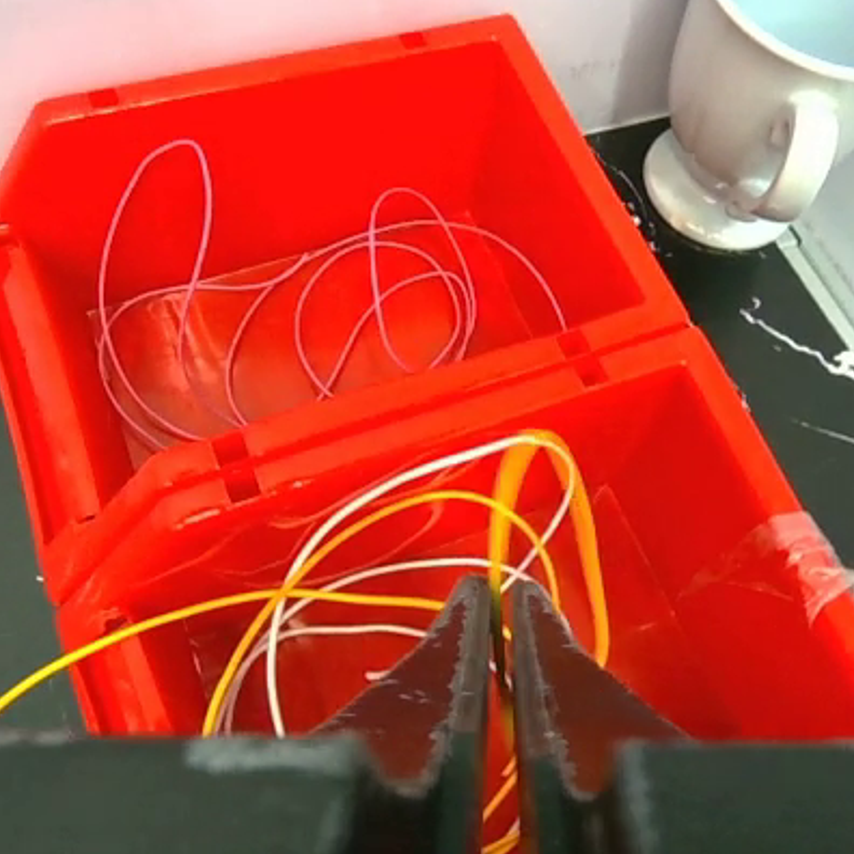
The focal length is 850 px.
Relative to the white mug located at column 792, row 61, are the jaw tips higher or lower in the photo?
lower
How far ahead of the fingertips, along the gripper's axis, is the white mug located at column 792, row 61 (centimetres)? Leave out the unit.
17.4
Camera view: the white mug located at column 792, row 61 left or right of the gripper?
right
